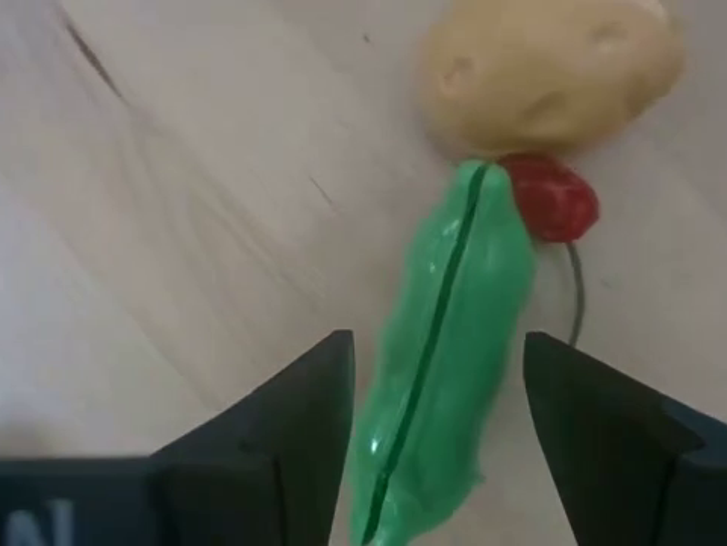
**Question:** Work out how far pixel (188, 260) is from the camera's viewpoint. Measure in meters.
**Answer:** 0.154 m

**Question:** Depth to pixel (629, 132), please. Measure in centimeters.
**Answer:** 12.8 cm

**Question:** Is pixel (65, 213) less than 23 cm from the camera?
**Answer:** yep

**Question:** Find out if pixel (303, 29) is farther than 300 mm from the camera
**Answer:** nope

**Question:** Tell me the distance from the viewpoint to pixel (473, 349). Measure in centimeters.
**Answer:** 11.1 cm

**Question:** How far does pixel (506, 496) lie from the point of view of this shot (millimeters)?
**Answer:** 138 mm

